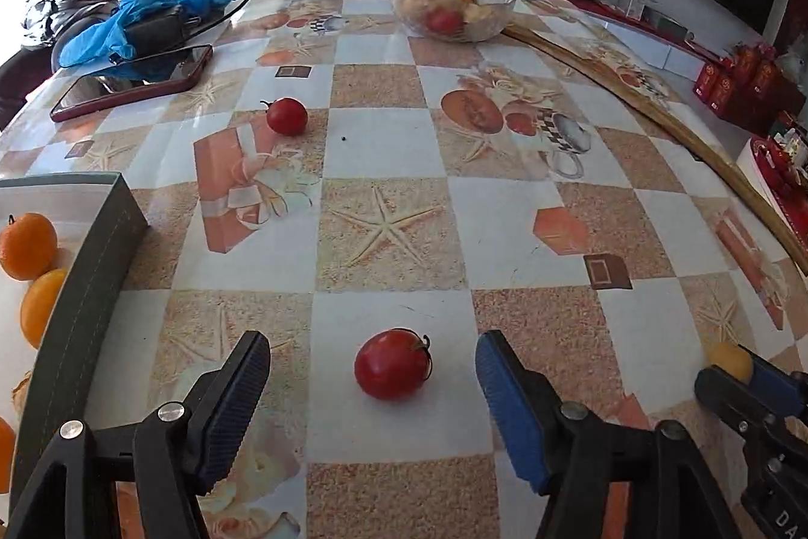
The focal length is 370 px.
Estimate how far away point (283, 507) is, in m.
0.096
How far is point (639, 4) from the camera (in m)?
1.401
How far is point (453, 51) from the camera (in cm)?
28.6
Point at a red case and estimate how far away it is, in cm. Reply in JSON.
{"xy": [134, 82], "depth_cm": 24.8}
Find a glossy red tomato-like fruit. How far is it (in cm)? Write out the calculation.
Position in the image: (393, 364)
Opposite edges: (354, 368), (431, 361)
Size in pixels = sqrt((431 - 354)**2 + (368 - 361)**2) = 77 px
Real size ~ 2.5 cm
Depth = focal length * real size / size in pixels = 370 * 2.5 / 77 = 12.0 cm
